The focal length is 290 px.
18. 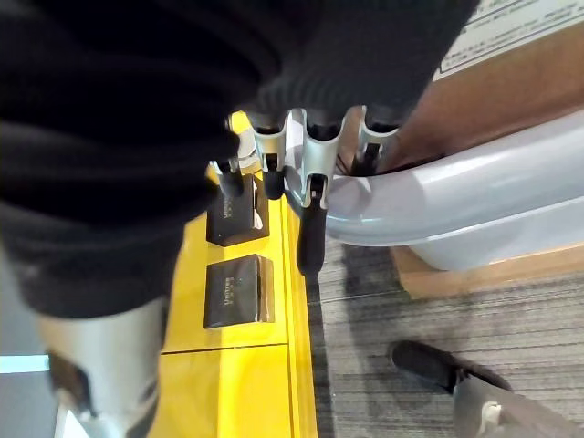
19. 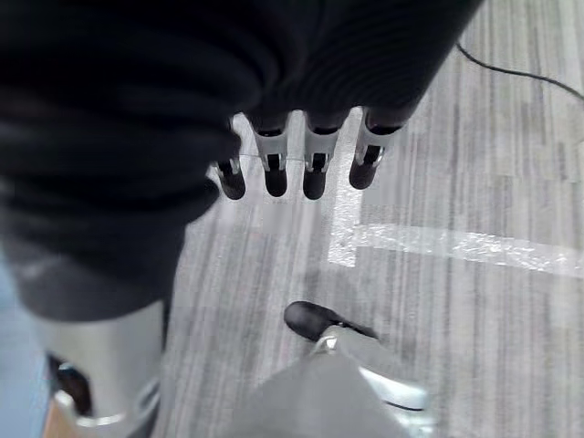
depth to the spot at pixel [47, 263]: 5.4 centimeters.
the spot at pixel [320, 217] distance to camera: 60.8 centimeters.
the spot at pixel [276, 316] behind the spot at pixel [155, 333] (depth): 50.8 centimeters.
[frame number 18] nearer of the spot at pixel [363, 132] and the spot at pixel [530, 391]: The spot at pixel [363, 132].
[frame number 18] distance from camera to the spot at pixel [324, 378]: 62.6 centimeters.
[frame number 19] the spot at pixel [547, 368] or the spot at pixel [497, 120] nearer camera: The spot at pixel [547, 368].
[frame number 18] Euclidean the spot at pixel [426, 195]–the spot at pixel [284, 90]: 7.4 centimeters.
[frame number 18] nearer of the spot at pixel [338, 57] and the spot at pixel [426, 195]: The spot at pixel [338, 57].
